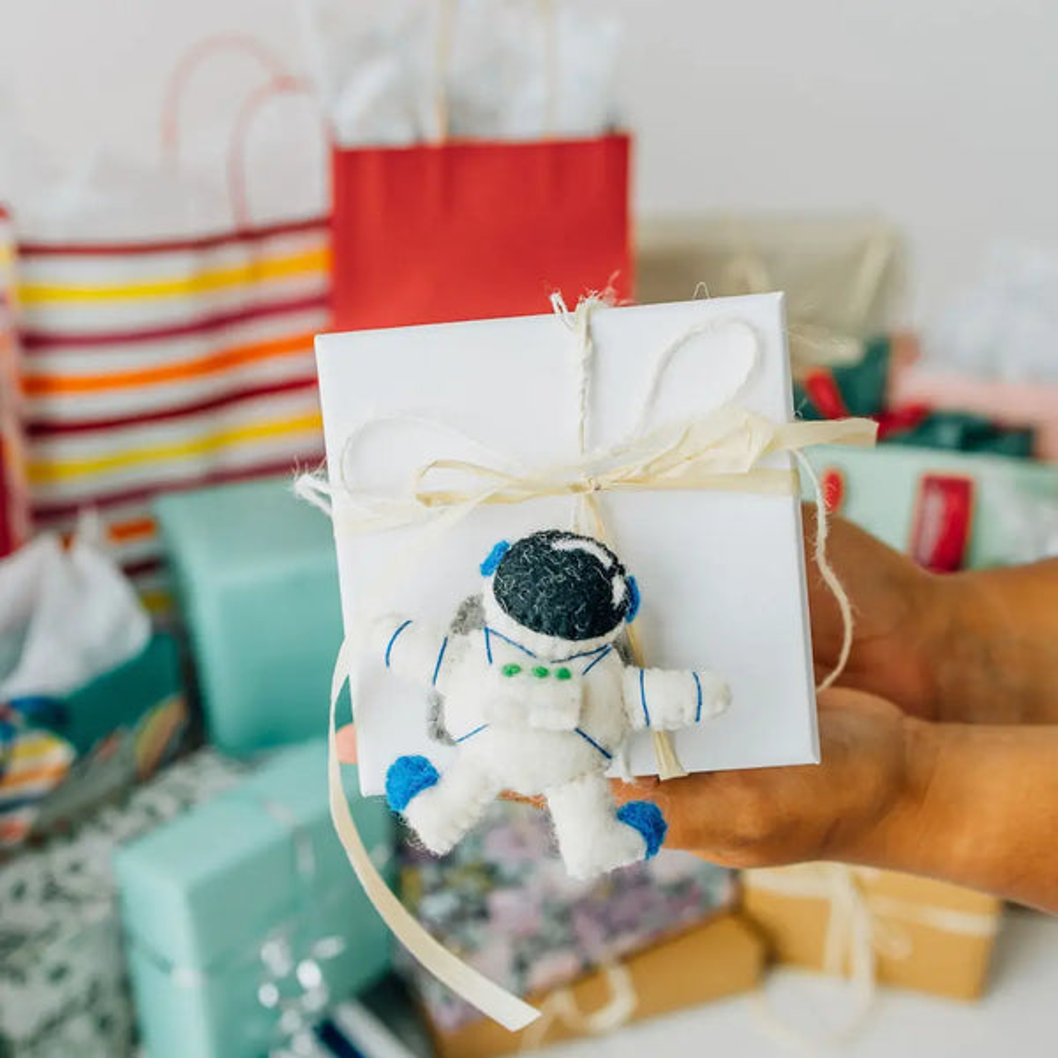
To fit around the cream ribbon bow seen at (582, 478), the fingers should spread 155 mm.
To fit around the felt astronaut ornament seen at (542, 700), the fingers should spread 96 mm.
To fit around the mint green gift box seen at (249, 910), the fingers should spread 145 mm.
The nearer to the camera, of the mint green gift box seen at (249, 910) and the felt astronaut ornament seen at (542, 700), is the felt astronaut ornament.
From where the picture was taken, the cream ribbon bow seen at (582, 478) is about 524 mm away.
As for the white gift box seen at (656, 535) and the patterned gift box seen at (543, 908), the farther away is the patterned gift box.
